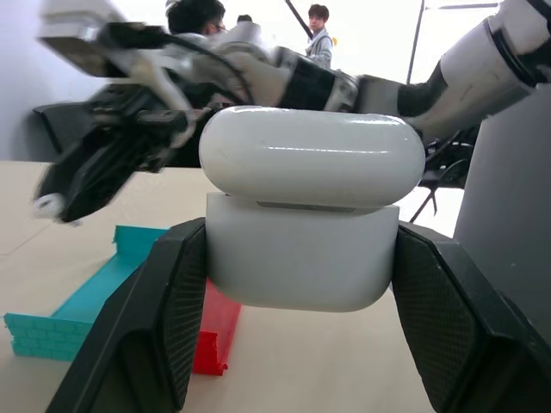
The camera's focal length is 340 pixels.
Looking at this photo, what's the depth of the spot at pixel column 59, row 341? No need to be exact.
267 mm.
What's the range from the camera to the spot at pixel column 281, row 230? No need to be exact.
86 mm.
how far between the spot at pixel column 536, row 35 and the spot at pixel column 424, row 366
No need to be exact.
288 mm.
